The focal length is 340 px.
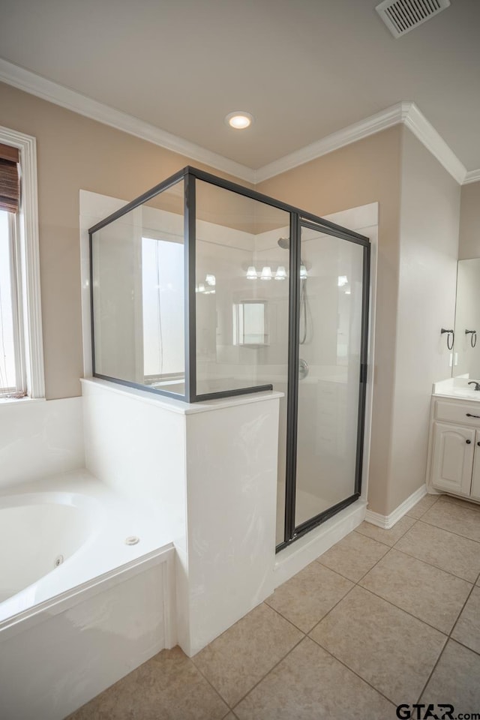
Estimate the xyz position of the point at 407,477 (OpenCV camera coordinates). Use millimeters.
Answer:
(1263, 884, 2590)

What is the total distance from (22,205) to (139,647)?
2.21m

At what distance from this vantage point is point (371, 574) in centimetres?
194

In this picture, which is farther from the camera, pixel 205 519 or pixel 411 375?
pixel 411 375

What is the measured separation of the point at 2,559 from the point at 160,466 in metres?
0.96

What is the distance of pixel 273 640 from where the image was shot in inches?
59.9

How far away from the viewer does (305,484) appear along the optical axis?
6.83ft

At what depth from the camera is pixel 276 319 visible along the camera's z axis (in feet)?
5.98

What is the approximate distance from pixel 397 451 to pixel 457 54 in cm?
226

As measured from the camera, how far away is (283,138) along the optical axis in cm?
246

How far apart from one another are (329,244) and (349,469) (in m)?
1.52

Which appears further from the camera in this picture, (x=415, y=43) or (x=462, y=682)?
(x=415, y=43)

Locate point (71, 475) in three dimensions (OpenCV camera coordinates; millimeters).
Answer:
(-1034, 712, 2111)

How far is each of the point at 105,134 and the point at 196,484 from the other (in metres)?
2.15

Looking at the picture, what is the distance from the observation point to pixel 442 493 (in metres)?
2.88

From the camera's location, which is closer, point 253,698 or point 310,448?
point 253,698

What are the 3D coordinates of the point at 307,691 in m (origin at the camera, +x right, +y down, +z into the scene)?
(0.26, 1.26, 1.31)

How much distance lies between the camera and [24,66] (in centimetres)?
176

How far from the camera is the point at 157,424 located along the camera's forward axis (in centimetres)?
151

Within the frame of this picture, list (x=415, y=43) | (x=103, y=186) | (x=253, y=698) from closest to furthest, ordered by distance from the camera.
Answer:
(x=253, y=698), (x=415, y=43), (x=103, y=186)

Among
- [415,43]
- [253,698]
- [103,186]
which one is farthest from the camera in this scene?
[103,186]

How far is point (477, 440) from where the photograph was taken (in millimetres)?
2617

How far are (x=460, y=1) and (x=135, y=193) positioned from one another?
1865 millimetres
